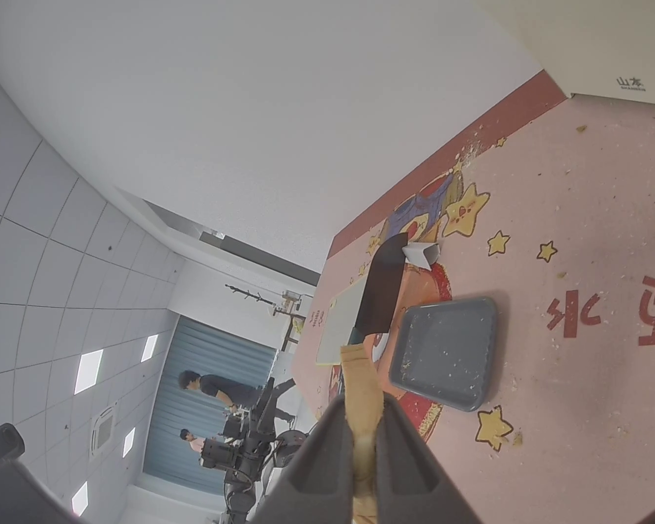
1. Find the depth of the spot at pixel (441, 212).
Somewhere near 37.1 cm.
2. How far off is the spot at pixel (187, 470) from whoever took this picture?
Roughly 458.1 cm from the viewpoint.
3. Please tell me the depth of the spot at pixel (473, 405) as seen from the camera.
18.2 cm or so.
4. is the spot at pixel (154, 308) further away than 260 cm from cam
Yes.
